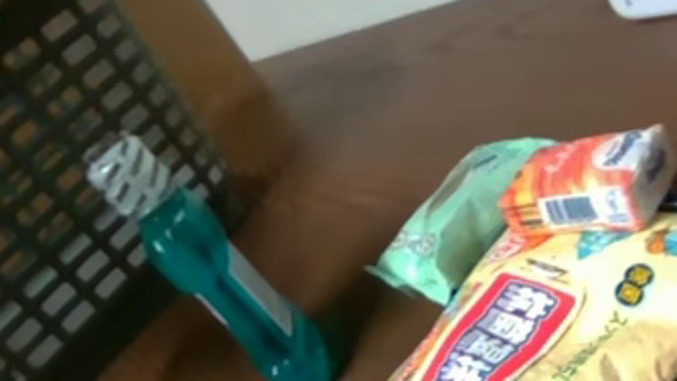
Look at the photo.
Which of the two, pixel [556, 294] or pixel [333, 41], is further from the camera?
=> pixel [333, 41]
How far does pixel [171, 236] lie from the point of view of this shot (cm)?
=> 32.3 cm
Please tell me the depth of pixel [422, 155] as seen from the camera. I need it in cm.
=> 51.7 cm
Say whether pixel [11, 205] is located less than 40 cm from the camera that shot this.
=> no
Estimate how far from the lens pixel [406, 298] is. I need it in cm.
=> 39.2 cm
